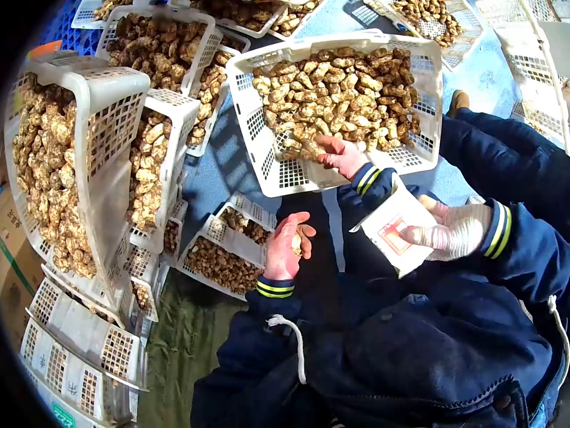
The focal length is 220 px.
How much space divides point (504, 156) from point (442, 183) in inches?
31.19

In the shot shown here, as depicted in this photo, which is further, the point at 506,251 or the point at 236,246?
the point at 236,246

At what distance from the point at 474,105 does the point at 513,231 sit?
3.623ft

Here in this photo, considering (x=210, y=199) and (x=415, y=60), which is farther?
(x=210, y=199)

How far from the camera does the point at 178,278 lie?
1.352 m

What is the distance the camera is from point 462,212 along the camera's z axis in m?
0.220

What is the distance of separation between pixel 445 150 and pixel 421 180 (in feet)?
1.509

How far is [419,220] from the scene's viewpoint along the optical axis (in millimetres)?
240

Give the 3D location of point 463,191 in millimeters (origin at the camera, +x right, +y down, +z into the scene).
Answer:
(1096, -143, 1025)

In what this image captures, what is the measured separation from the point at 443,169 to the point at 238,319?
127.1cm

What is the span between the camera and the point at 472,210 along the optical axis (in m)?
0.204

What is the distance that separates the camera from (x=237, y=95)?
411 millimetres

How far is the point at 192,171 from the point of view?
1020mm

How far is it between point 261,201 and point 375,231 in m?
0.958

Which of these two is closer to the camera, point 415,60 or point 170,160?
point 170,160

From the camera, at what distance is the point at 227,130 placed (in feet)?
2.999

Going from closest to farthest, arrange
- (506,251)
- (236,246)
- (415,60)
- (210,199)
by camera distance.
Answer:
(506,251), (415,60), (236,246), (210,199)

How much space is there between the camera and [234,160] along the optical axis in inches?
40.11

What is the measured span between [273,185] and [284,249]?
0.230 metres

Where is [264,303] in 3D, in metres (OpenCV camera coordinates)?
(-0.039, 0.149, 0.348)

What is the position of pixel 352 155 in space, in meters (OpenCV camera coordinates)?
(0.127, -0.111, 0.393)

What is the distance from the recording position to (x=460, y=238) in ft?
0.630

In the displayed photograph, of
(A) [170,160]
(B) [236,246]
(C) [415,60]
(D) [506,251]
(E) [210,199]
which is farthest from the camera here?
(E) [210,199]
